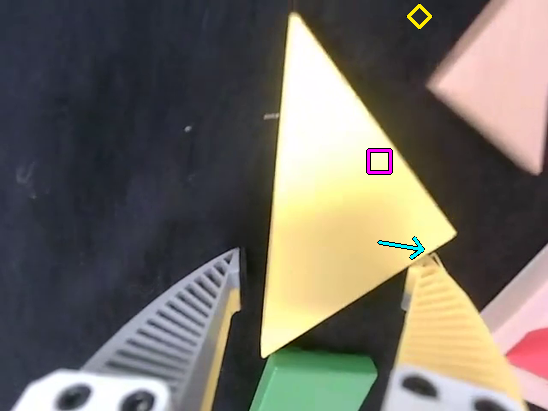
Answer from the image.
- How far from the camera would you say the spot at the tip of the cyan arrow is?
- 10.3 cm
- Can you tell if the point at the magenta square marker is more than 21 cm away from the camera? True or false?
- false
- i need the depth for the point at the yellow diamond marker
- 8.1 cm
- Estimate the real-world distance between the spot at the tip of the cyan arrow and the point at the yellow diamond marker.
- 5.6 cm
